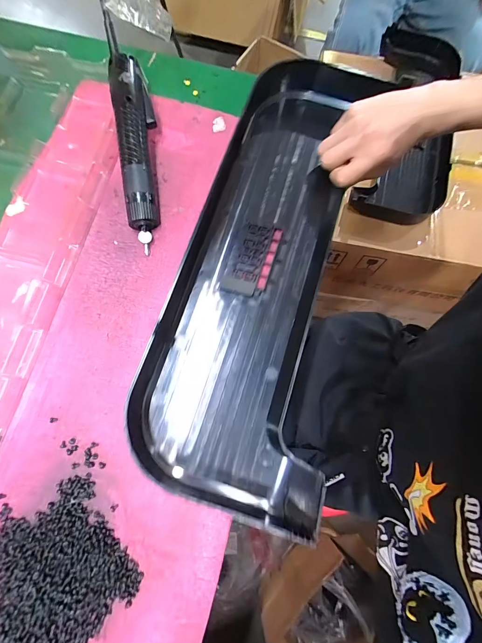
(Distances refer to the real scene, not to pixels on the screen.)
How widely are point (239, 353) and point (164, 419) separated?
0.098 metres

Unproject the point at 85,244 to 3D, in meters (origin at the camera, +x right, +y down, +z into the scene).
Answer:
(-0.176, -0.087, 0.344)

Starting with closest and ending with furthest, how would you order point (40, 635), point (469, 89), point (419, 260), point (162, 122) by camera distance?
point (40, 635) → point (469, 89) → point (162, 122) → point (419, 260)

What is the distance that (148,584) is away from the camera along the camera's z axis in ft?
0.875

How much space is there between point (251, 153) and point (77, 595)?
477 millimetres

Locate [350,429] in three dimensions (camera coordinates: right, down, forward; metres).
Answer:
(0.152, 0.150, 0.423)

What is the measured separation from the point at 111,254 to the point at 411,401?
0.385 meters

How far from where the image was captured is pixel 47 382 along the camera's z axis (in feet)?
1.011

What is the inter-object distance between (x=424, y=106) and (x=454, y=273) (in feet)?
1.429

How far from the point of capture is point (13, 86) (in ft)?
1.289

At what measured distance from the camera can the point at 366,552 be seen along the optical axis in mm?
764

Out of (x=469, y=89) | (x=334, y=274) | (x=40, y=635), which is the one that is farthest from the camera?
(x=334, y=274)

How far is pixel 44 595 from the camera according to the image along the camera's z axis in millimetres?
252

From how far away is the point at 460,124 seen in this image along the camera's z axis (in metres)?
0.329

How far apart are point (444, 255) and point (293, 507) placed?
586 millimetres

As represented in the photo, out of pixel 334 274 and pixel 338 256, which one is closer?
pixel 338 256

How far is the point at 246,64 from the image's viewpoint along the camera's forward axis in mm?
1218

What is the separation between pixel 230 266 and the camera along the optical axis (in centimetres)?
33.5

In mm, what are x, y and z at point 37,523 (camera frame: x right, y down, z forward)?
(-183, 182, 274)

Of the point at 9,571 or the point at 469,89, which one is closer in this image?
the point at 9,571

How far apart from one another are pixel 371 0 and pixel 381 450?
3.690 ft

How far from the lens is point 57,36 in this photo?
43.1cm

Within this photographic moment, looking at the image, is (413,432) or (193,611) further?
(413,432)
